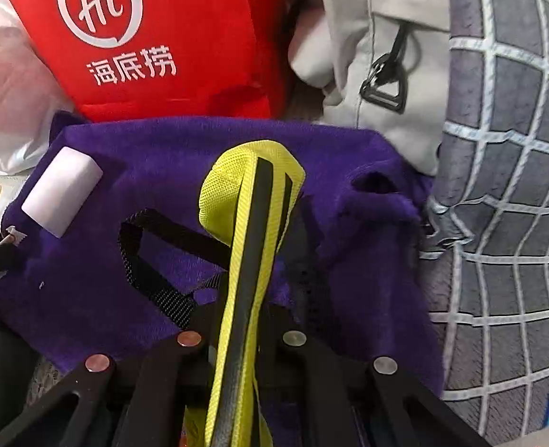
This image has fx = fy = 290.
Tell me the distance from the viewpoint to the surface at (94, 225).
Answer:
0.224 meters
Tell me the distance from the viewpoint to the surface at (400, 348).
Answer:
0.133 meters
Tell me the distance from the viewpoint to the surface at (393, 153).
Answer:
0.183 meters
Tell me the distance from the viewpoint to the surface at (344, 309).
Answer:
0.157 meters
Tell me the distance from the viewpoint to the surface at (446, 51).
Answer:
0.135 meters
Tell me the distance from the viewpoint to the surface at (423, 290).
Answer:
0.153 meters
